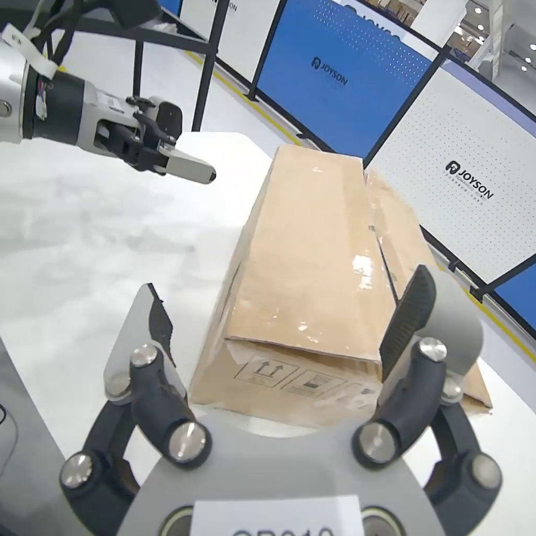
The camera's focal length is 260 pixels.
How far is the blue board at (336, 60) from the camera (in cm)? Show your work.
Real size ≈ 98.0 cm
Edges: (296, 119), (365, 20)
Size in pixels = √((365 - 296)² + (119 - 20)²) = 121 px
Depth = focal length · real size / size in pixels = 260 · 98.0 / 121 = 210.6 cm
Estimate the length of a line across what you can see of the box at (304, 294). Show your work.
Real size ≈ 33.0 cm
Edges: (277, 420), (336, 154)
Size in pixels = √((336 - 277)² + (420 - 154)²) = 272 px
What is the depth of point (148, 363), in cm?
7.8
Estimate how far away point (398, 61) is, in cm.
184.6
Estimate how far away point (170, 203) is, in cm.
41.5
